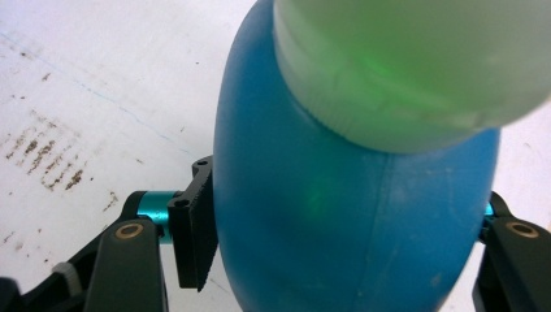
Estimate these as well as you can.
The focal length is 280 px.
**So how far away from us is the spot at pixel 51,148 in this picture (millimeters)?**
212 mm

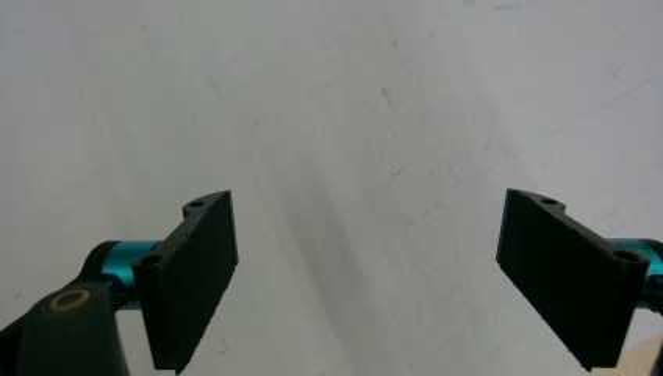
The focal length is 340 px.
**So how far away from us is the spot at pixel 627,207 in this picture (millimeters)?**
186 mm

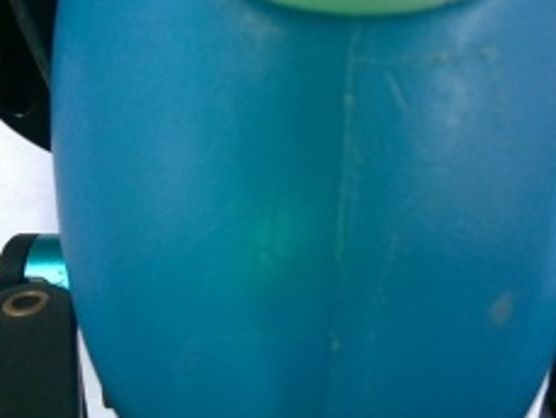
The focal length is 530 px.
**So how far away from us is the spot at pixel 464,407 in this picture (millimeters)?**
57 mm

